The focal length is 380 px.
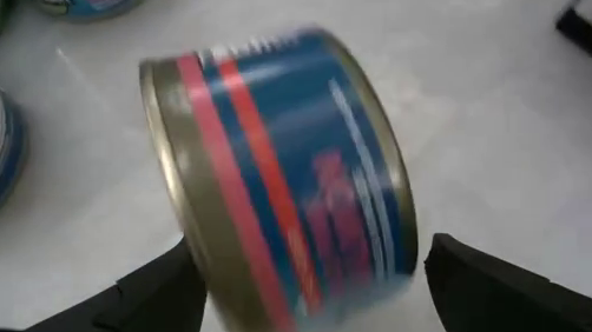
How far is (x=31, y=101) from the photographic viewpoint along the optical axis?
0.17m

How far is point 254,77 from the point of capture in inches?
3.06

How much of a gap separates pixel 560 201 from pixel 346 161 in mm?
121

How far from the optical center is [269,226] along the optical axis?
70mm

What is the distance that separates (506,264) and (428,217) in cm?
6.5

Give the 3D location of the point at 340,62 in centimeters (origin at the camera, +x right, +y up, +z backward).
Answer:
(0.9, 2.1, -8.1)

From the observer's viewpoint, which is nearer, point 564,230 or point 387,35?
point 564,230

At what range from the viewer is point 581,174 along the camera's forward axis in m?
0.15

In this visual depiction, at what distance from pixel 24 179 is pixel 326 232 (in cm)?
15.1

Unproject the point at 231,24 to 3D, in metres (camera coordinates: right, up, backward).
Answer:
(-0.030, 0.066, -0.180)

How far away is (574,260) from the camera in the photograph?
14.2 cm

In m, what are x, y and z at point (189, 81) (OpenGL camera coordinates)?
(-0.022, 0.017, -0.077)

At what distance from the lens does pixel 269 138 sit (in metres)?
0.07

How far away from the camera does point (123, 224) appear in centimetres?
15.2

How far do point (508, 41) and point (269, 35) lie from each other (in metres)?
0.10

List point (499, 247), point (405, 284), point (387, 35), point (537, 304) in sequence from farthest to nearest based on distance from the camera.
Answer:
point (387, 35) > point (499, 247) > point (405, 284) > point (537, 304)

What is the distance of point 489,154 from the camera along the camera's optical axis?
15.7cm

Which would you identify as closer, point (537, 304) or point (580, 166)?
point (537, 304)

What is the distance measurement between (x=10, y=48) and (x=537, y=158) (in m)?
0.24

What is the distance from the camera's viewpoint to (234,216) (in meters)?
0.07

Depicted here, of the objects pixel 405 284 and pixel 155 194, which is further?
pixel 155 194

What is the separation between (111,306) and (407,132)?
0.429 ft

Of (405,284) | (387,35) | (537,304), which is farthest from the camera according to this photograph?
(387,35)
